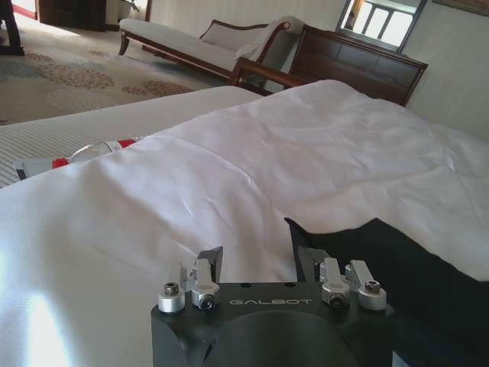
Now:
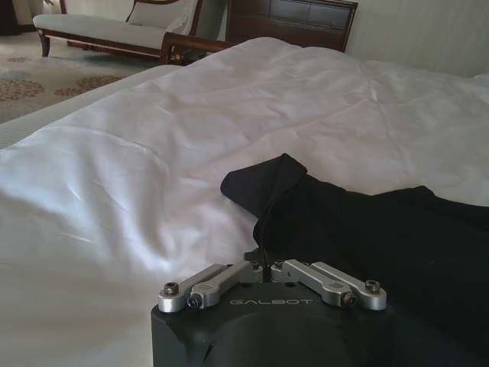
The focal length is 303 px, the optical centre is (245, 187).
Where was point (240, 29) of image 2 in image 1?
[305, 66]
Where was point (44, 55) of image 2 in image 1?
[120, 53]
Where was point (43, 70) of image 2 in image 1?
[116, 67]
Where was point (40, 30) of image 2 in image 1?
[124, 32]
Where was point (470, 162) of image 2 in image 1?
out of view
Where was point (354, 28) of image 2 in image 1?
[417, 88]
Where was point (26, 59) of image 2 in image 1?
[104, 54]
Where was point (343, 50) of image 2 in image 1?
[404, 105]
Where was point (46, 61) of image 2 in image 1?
[120, 59]
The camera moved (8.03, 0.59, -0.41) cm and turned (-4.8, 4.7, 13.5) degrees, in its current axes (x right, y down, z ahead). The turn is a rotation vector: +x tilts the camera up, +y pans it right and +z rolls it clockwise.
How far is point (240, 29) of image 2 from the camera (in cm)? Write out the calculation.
Same point in image 1: (305, 66)
Lens distortion: small
Without the rotation = (305, 66) rotated by (4.8, -4.7, -13.5) degrees = (248, 29)
Parallax in x = 248 - 240 = 8 px, too small to triangulate
Depth by eye ≈ 287.1 cm
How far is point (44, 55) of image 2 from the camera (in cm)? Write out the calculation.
Same point in image 1: (120, 53)
Lens distortion: small
Without the rotation = (120, 53) rotated by (4.8, -4.7, -13.5) degrees = (51, 54)
Parallax in x = 51 - 44 = 7 px, too small to triangulate
Depth by eye ≈ 307.1 cm
